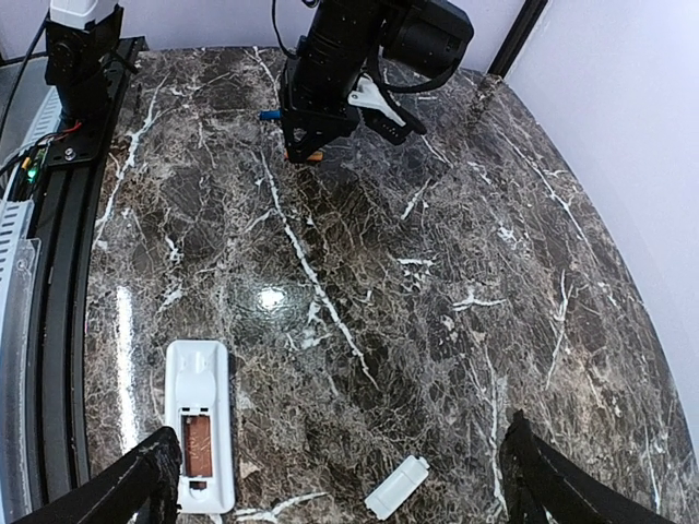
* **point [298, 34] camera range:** 21.5 inches
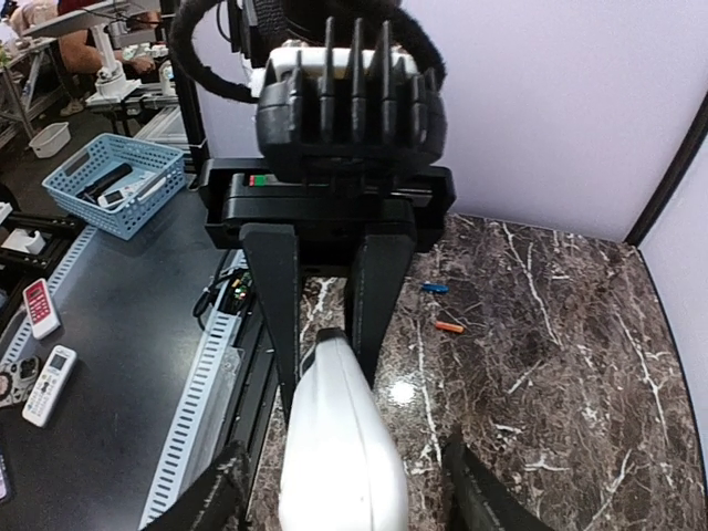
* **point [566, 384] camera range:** 19.2 inches
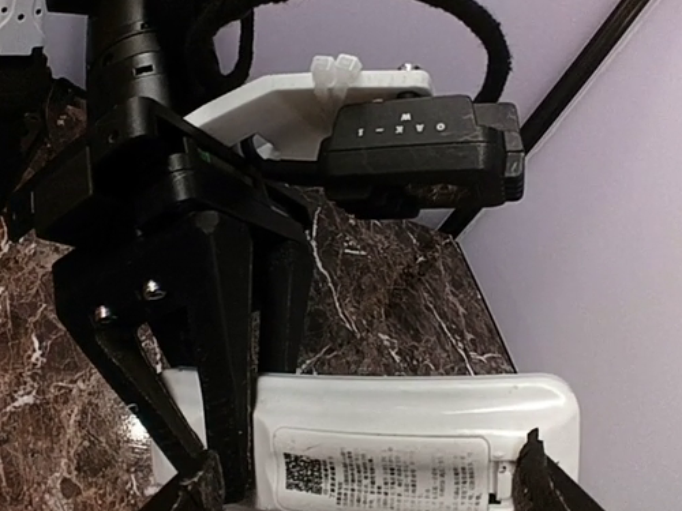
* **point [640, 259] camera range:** 21.9 inches
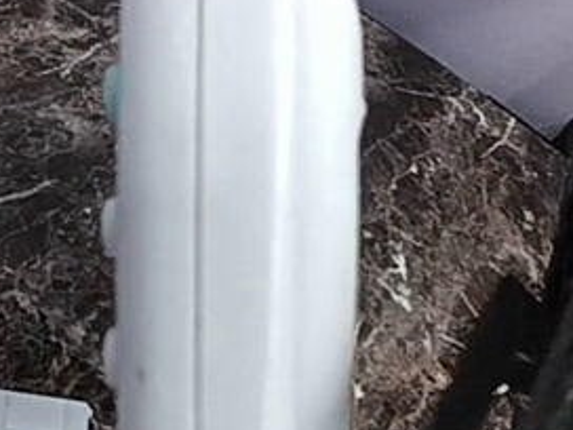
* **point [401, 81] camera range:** 23.6 inches
